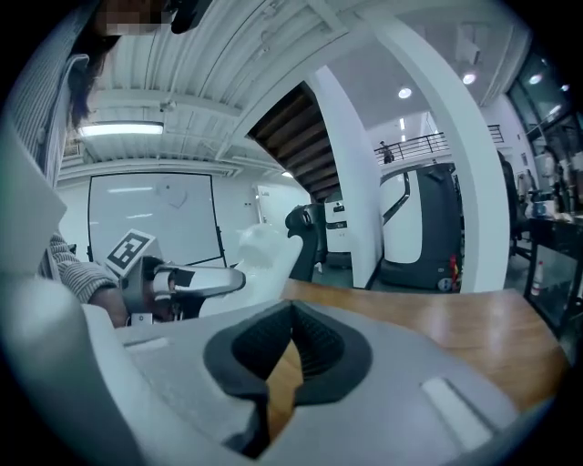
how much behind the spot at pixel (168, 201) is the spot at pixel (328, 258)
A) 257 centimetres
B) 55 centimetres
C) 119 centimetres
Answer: C) 119 centimetres
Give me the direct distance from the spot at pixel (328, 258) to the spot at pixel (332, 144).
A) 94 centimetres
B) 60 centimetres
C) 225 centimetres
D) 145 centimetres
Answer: D) 145 centimetres
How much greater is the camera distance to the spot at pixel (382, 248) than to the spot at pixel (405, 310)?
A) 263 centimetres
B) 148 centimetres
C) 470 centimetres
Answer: B) 148 centimetres
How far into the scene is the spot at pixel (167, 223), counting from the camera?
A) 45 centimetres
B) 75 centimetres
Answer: B) 75 centimetres
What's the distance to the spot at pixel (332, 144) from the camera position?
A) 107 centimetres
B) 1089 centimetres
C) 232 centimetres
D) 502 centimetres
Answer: A) 107 centimetres
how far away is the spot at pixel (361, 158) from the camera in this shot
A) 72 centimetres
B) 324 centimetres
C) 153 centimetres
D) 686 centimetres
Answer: C) 153 centimetres
